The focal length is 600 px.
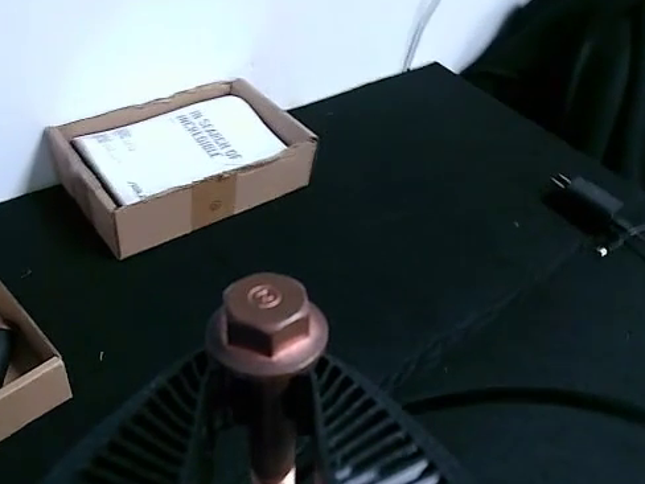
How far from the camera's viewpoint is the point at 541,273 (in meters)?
0.47

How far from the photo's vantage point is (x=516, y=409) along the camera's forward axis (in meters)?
0.38

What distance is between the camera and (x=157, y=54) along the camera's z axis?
442mm

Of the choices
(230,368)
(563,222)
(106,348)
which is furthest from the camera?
(563,222)

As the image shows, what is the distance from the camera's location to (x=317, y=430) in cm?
9.6

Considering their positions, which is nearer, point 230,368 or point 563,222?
point 230,368

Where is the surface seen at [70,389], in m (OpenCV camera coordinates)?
(-0.143, 0.084, 0.336)

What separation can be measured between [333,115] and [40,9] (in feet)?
0.85

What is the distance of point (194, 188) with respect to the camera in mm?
404

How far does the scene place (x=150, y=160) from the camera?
41.7cm

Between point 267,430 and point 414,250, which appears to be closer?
point 267,430

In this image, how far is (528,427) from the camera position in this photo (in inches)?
14.76

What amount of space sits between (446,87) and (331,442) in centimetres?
57.7

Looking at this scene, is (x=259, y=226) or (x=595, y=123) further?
(x=595, y=123)

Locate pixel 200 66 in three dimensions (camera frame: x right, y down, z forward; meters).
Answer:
(-0.096, -0.137, 0.473)

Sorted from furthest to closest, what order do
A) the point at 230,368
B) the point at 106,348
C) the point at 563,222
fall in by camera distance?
1. the point at 563,222
2. the point at 106,348
3. the point at 230,368

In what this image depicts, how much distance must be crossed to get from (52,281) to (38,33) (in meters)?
0.16

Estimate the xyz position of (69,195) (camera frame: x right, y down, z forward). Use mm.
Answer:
(-182, -34, 431)

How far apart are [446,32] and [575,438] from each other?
0.44 meters

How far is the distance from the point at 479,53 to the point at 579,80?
0.398ft

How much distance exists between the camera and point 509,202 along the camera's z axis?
1.715 ft

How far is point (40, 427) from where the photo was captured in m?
0.32

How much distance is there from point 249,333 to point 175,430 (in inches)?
0.83
